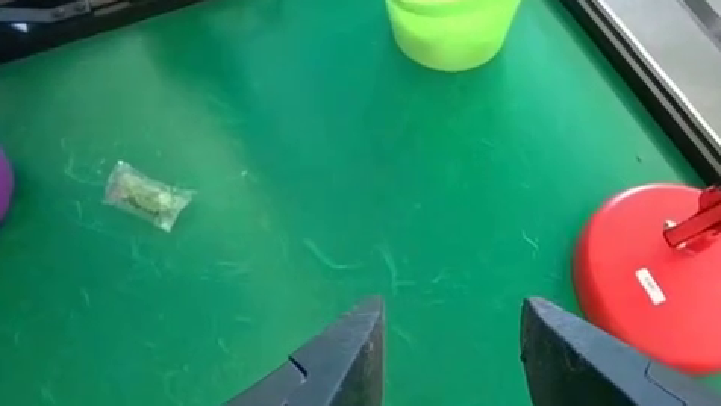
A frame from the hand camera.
### Do you know how far the fingertips are from the lime-green cup, in cm? A rough figure will do.
35 centimeters

